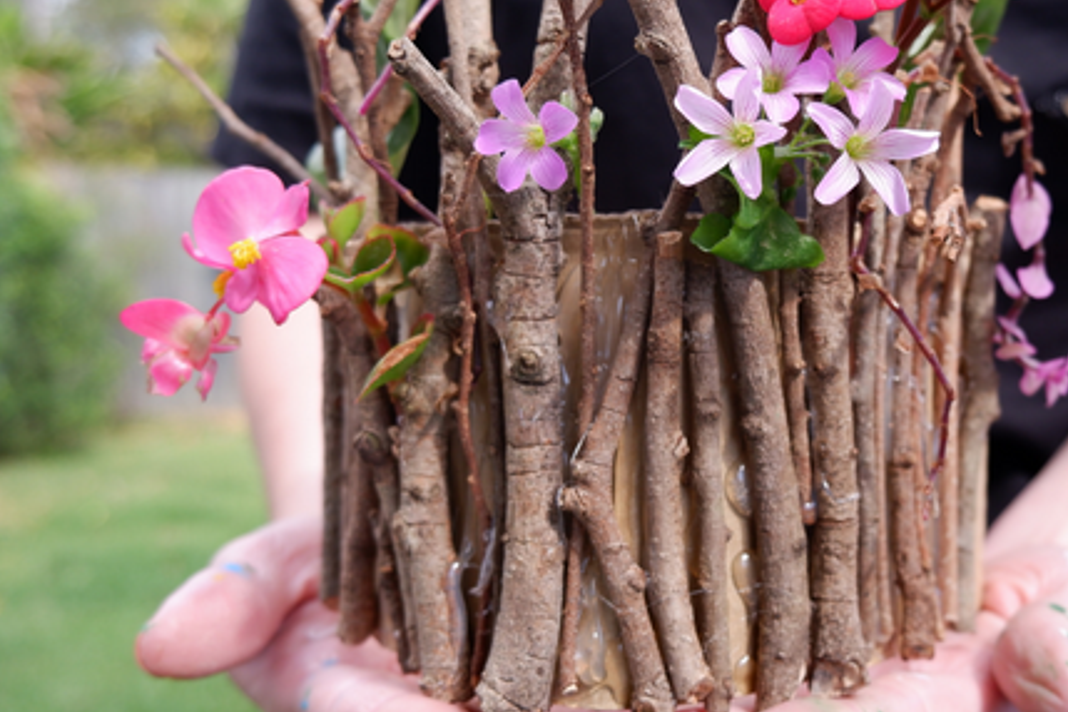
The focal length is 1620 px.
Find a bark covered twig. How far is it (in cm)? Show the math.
Location: (835, 459)
Edges: (830, 205), (840, 693)
Size in the image = sqrt((840 - 830)^2 + (693 - 205)^2) = 488 px
Physical size: about 13.5 cm
Distance = focal length * physical size / size in the image = 1620 * 13.5 / 488 = 44.8 cm
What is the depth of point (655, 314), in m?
0.434
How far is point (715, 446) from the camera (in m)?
0.445
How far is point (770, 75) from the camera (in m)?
0.403
